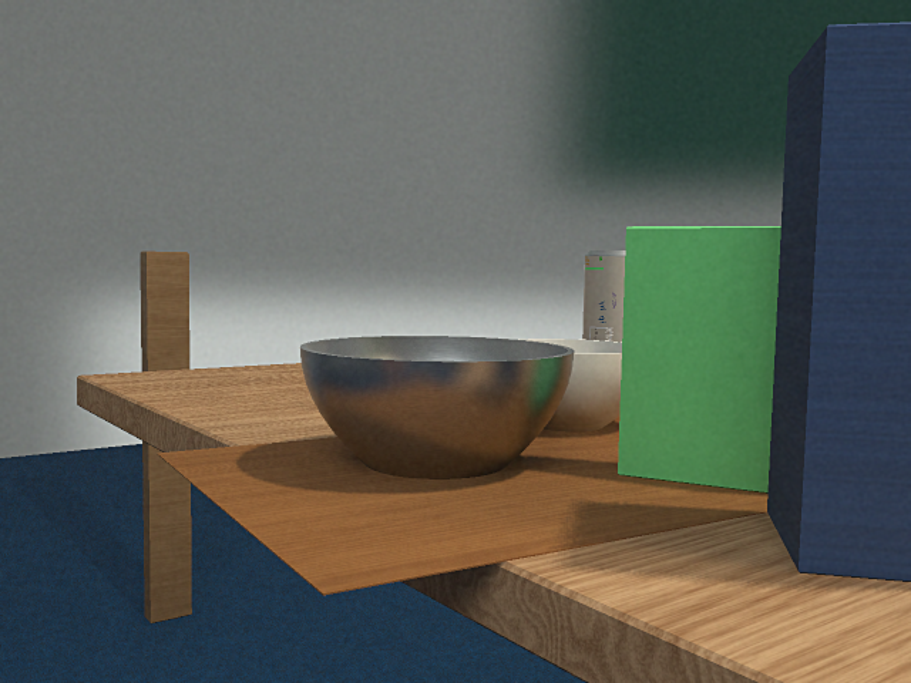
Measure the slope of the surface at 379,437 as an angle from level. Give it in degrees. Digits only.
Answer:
55
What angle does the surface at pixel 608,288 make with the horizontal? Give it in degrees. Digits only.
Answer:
90
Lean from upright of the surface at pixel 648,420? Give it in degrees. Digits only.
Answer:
0
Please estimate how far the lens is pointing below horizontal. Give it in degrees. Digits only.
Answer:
5
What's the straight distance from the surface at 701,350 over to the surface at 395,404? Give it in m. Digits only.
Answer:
0.154
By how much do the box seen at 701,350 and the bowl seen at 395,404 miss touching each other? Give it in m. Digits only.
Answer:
0.025
